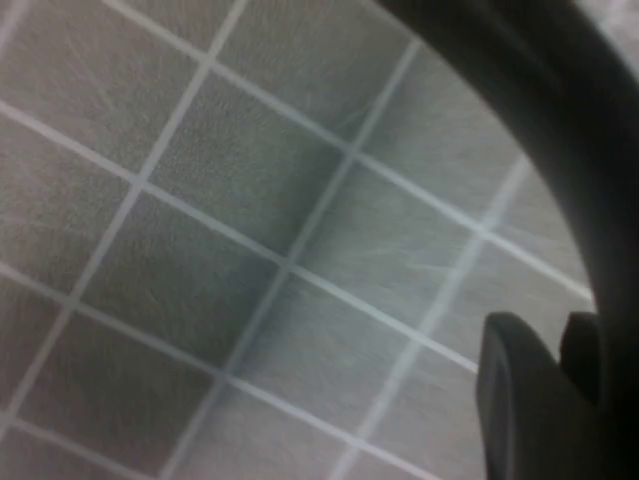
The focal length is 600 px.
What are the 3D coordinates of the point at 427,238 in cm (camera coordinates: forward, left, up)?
(17.7, -3.4, 0.2)

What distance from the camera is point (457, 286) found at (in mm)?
181

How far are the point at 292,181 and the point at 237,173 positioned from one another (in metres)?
0.015

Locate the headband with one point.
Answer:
(559, 131)

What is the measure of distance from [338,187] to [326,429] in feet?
0.238

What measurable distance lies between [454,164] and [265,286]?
65mm

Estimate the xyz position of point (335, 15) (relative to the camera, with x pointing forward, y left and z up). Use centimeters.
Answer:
(16.5, -0.7, 6.3)

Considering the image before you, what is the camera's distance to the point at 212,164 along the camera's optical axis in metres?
0.167

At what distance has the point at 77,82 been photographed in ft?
0.522

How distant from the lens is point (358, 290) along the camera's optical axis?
0.177m

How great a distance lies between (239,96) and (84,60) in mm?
41

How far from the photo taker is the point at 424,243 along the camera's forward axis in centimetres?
17.8

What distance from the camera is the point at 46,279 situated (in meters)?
0.165

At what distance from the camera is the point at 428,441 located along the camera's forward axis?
0.612 ft

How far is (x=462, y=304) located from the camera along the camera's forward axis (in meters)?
0.182
